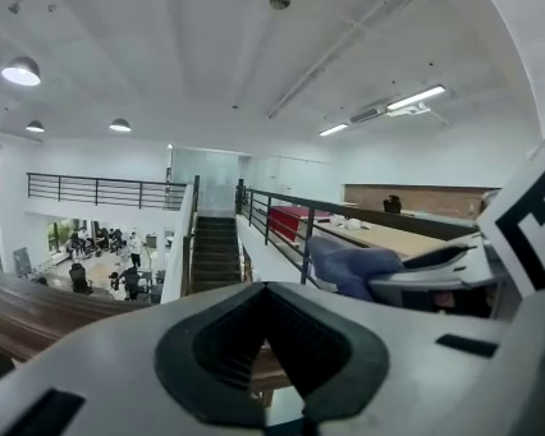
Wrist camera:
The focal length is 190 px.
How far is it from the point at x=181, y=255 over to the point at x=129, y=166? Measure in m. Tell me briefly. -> Roughly 3.95 m.
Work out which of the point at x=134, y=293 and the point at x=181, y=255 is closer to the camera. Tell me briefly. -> The point at x=181, y=255, by the look of it.
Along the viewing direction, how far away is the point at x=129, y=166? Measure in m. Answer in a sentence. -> It's roughly 5.25 m from the lens.
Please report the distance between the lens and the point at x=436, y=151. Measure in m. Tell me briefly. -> Approximately 3.61 m.
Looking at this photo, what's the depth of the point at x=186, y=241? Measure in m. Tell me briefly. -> Close to 4.15 m.
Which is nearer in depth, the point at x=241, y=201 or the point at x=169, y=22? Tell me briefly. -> Looks like the point at x=169, y=22.
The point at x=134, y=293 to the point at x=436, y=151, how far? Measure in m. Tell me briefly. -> Somewhere around 9.02 m.
